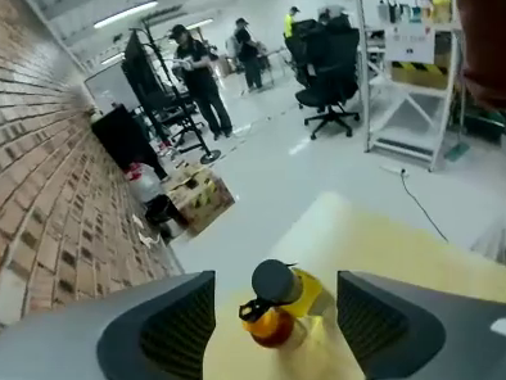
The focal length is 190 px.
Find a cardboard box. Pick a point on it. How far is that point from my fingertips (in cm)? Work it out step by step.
Where the fingertips would meet: at (287, 270), depth ~ 11.0 cm
Cardboard box: at (198, 193), depth ~ 136.8 cm
Forward = object depth - fingertip depth = 136.8 - 11.0 = 125.8 cm
Right of the fingertips ~ -56.3 cm
Down from the fingertips ~ 3.7 cm
Total distance = sqrt(forward**2 + right**2 + down**2) = sqrt(125.8**2 + (-56.3)**2 + 3.7**2) = 137.9 cm
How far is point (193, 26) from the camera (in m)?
3.63
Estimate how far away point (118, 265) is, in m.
0.57
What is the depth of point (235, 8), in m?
3.60
